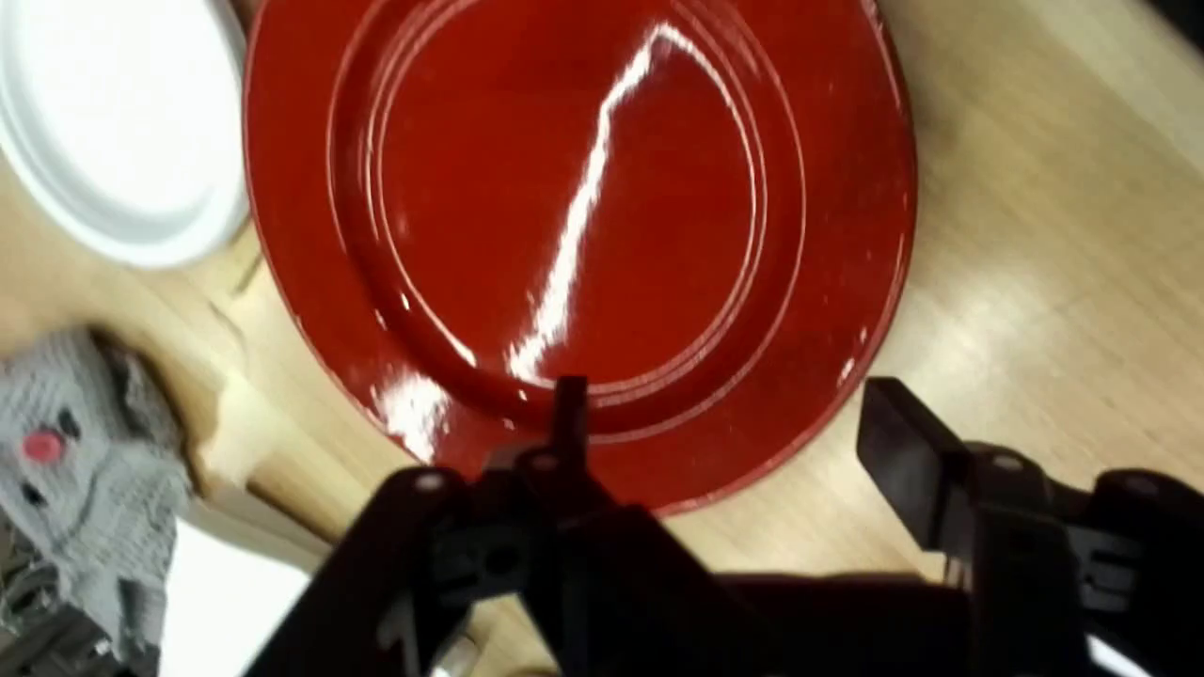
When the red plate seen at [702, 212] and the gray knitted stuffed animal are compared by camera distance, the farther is the gray knitted stuffed animal.
